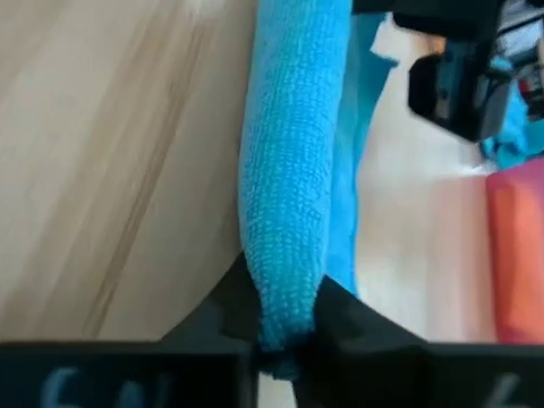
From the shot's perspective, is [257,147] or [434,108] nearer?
[257,147]

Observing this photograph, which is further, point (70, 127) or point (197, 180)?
point (197, 180)

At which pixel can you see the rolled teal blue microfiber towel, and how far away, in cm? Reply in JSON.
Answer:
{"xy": [295, 170], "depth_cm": 8.9}

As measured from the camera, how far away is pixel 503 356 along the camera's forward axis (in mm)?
35

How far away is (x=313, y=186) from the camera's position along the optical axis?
0.09 metres

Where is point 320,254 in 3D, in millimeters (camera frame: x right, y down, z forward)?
(10, 11, 83)

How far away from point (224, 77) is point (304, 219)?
0.258 ft

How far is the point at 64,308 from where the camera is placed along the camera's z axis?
83 mm

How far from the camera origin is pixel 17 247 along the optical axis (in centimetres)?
7.7

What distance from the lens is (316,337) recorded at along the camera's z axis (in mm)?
67

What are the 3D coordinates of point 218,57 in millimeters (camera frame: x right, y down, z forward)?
(-21, -56, 136)

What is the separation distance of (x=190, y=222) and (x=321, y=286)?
0.05 m

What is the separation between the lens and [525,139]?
630mm

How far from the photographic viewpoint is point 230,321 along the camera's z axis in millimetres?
61

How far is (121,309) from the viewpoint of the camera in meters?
0.09

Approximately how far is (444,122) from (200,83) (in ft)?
0.51

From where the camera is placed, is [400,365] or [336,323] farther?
[336,323]

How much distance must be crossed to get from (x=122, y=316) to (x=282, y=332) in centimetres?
4.7

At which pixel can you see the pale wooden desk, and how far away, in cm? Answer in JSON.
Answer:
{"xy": [47, 147], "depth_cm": 8.5}
